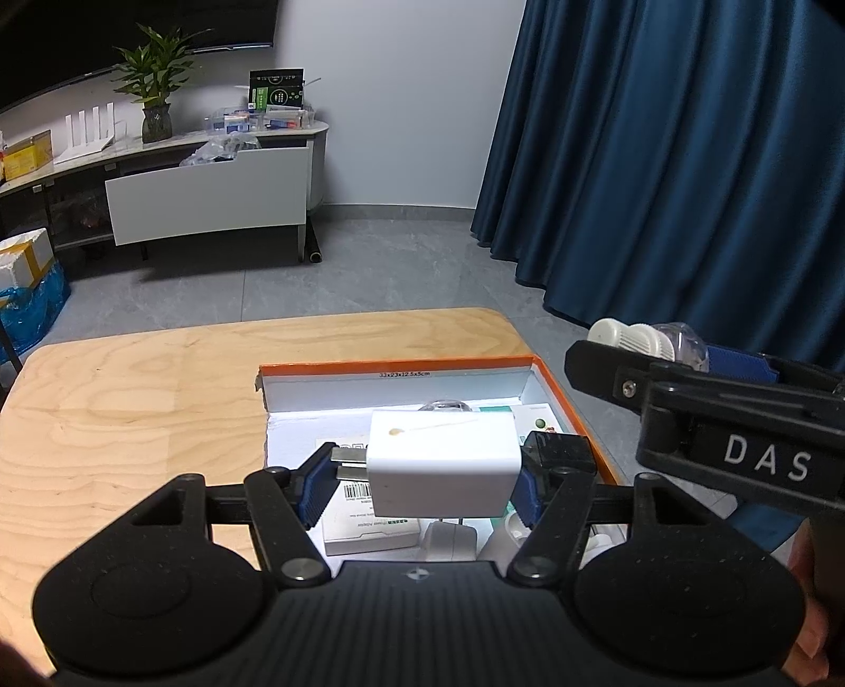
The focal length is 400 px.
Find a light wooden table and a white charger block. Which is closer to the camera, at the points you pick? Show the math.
Light wooden table: pixel (132, 423), depth ≈ 22.1 cm
White charger block: pixel (442, 458), depth ≈ 11.0 cm
Depths: 11.0 < 22.1
Closer: white charger block
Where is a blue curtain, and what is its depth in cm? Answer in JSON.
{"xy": [687, 185], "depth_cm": 62.8}
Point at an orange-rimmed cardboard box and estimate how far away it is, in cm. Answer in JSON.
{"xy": [475, 383], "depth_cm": 29.0}
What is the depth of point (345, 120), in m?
1.038
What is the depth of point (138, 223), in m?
0.699
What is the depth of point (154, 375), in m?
0.259
